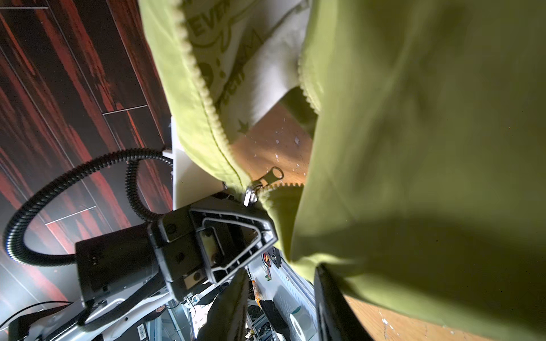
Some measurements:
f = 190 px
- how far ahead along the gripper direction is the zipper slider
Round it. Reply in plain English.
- Close to 5 cm.
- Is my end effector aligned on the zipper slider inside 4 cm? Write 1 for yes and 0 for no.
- 1
